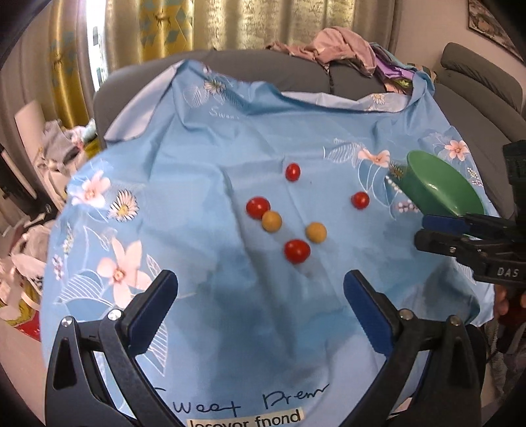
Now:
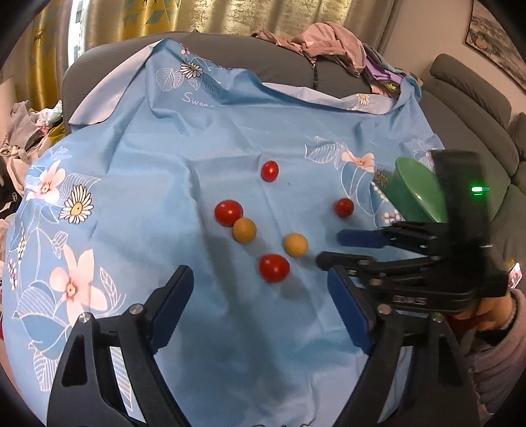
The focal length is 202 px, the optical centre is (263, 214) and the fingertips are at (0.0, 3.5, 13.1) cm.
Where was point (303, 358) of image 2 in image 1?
[321, 328]
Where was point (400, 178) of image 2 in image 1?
[411, 171]
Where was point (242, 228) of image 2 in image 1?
[270, 219]
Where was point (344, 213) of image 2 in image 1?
[360, 205]
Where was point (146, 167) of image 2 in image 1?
[183, 174]
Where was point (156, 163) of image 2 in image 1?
[193, 170]
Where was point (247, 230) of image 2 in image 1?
[274, 221]
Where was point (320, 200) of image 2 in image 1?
[339, 195]
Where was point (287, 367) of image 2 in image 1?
[306, 336]
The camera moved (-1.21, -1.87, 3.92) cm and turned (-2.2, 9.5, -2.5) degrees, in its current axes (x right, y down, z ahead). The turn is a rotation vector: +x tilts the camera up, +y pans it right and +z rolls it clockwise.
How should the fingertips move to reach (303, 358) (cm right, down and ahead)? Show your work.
Same point in image 1: (321, 328)
Lens distortion: too large to triangulate
Estimated depth ~ 13.8 cm
Right of the camera ~ 3.4 cm
Down from the camera ~ 12.3 cm
Offset = (right, down, depth) - fingertips = (3.4, 12.3, 13.8) - (0.0, 3.5, 13.1) = (3.4, 8.8, 0.7) cm
Would the fingertips close on that exact spot? no
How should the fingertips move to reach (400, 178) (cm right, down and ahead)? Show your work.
Same point in image 1: (411, 171)
Lens distortion: too large to triangulate
Estimated depth ~ 25.9 cm
Right of the camera ~ 21.3 cm
Down from the camera ~ -5.6 cm
Offset = (right, down, depth) - fingertips = (21.3, -5.6, 25.9) - (0.0, 3.5, 13.1) = (21.3, -9.1, 12.8) cm
Would the fingertips close on that exact spot? no
